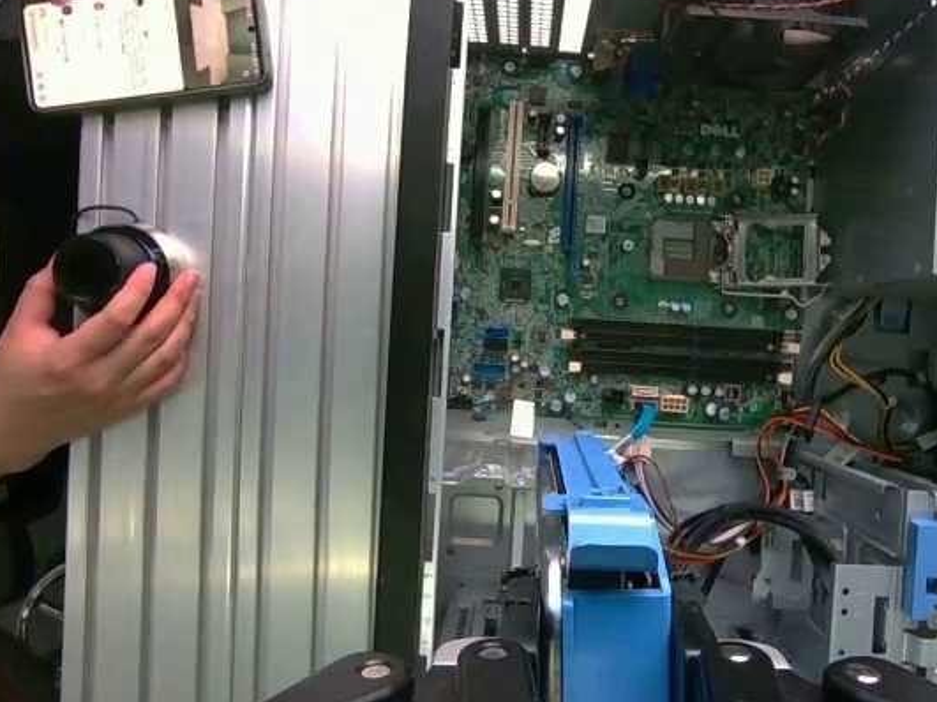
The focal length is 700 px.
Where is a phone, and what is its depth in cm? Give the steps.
Pixel: (166, 39)
Edge pixels: (25, 59), (266, 31)
Size in the image = √((266 − 25)² + (59 − 31)²) = 243 px
True size ≈ 16.6 cm
Depth = focal length × true size / size in the image = 700 × 16.6 / 243 = 47.8 cm
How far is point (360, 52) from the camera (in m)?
0.485
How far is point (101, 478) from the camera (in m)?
0.478
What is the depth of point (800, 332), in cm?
48.1
